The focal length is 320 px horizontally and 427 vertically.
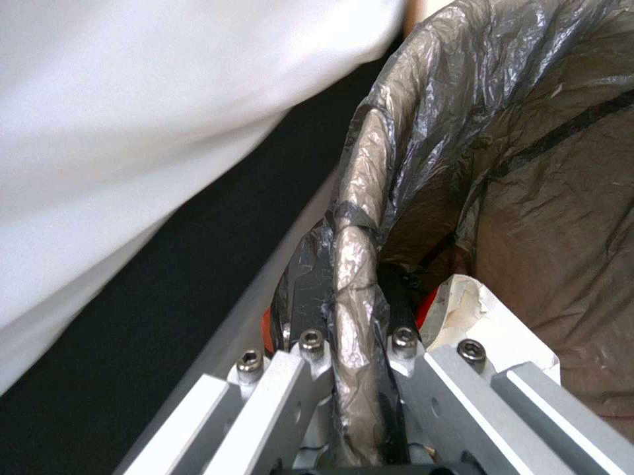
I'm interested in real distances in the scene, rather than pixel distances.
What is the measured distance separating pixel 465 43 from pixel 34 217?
22.7 cm

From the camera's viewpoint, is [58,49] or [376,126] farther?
[58,49]

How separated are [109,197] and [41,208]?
0.125ft

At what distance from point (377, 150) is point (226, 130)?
0.182 m

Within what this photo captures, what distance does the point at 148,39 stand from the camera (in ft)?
0.625

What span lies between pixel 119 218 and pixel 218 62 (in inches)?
4.27

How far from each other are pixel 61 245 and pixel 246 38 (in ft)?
0.549

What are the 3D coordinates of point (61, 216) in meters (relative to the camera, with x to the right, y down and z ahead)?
(-0.151, -0.010, 0.190)

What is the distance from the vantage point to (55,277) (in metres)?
0.202

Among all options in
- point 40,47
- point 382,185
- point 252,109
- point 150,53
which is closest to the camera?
point 382,185

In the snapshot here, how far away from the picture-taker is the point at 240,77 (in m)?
0.254

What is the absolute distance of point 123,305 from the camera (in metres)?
0.285

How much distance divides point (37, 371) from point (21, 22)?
20.0 centimetres

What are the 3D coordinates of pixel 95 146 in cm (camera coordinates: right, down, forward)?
(-12.4, -3.9, 18.0)

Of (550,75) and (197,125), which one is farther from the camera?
(197,125)

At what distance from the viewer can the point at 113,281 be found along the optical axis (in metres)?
0.273

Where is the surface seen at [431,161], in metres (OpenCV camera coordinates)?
(0.050, -0.025, 0.142)

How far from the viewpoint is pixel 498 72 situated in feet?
0.464

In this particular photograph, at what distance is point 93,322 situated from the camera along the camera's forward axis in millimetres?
269

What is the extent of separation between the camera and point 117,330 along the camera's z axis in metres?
0.286

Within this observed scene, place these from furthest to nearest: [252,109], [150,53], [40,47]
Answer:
[252,109], [150,53], [40,47]

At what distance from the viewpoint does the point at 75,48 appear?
0.161 meters
